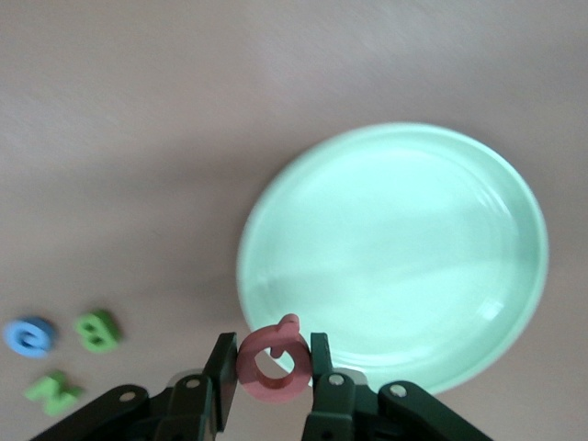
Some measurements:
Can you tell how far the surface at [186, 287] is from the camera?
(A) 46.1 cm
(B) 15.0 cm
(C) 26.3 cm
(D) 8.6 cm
C
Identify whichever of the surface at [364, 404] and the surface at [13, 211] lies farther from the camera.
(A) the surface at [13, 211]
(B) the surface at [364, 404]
A
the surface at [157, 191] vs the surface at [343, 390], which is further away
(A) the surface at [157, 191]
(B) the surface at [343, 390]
A
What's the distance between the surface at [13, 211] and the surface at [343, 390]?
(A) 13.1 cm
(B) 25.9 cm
B
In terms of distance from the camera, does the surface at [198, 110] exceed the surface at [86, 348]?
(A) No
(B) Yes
A
